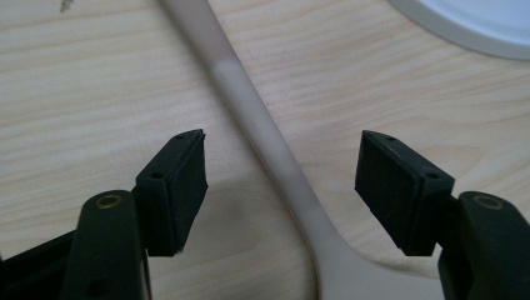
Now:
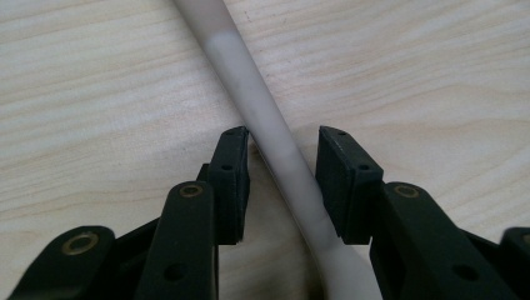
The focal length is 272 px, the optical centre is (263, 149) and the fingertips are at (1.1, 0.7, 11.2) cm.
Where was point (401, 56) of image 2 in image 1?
[376, 93]
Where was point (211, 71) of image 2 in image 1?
[219, 99]
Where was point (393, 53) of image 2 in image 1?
[369, 89]
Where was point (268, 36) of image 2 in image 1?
[267, 72]
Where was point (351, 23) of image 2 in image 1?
[336, 64]
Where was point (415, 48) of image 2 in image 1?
[386, 86]
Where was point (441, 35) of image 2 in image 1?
[407, 77]
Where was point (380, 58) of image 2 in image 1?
[359, 93]
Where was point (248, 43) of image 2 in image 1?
[250, 76]
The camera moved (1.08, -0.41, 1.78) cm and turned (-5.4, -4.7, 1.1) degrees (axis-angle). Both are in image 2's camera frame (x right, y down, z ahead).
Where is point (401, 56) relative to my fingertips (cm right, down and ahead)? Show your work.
In image 1: (376, 93)
Lens distortion: small
Corrected for the turn = (376, 93) rotated by (5.4, 4.7, -1.1) degrees = (405, 60)
Shift in x = 405 - 401 = 4 px, too small to triangulate
Estimated depth ≈ 11.8 cm
Right of the camera = (x - centre x) * depth / focal length = (401 - 263) * 11.8 / 272 = 6.0 cm
Down from the camera = (y - centre y) * depth / focal length = (56 - 149) * 11.8 / 272 = -4.0 cm
From the fingertips = (right, down, depth) - fingertips = (6.0, -4.0, 11.8) - (1.1, 0.7, 11.2) = (4.9, -4.7, 0.6) cm
Between the fingers? no
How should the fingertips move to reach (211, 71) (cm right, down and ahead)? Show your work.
In image 1: (219, 99)
Lens distortion: small
Corrected for the turn = (219, 99) rotated by (5.4, 4.7, -1.1) degrees = (240, 73)
Shift in x = 240 - 211 = 29 px
Pixels from centre = 240 - 263 = -23 px
Depth = (focal length * move right - pixels from centre * move ahead) / shift = (272 * 1.08 - (-23) * 1.78) / 29 = (293.76 - (-40.94)) / 29 = 334.7 / 29 = 11.5 cm
Right of the camera = (x - centre x) * depth / focal length = (211 - 263) * 11.5 / 272 = -2.2 cm
Down from the camera = (y - centre y) * depth / focal length = (71 - 149) * 11.5 / 272 = -3.3 cm
From the fingertips = (right, down, depth) - fingertips = (-2.2, -3.3, 11.5) - (1.1, 0.7, 11.2) = (-3.3, -4.0, 0.3) cm
Between the fingers? no
